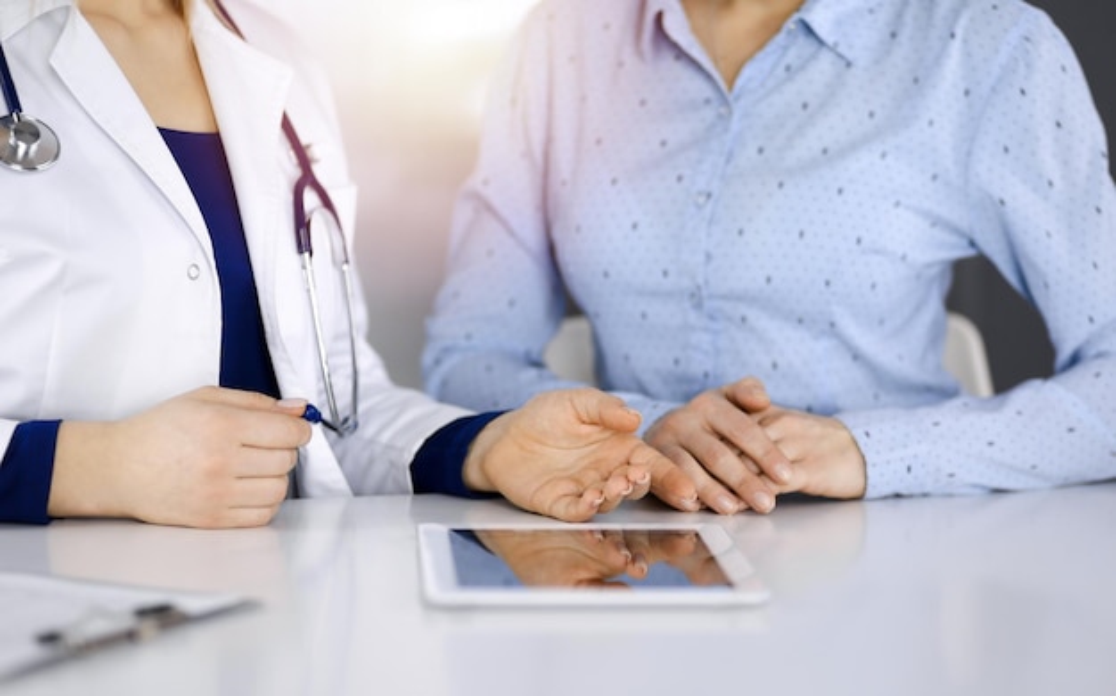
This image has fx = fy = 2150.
What distance is the clipboard clip from the camera at?
From the viewpoint of this photo, the clipboard clip is 117 cm away.
Tell which is farther away: the tablet computer or the chair backrest at (954,356).
In terms of distance to the camera, between the tablet computer and the chair backrest at (954,356) the larger belongs to the chair backrest.
the depth at point (956,448)?
In camera coordinates, point (956,448) has a depth of 177 cm.
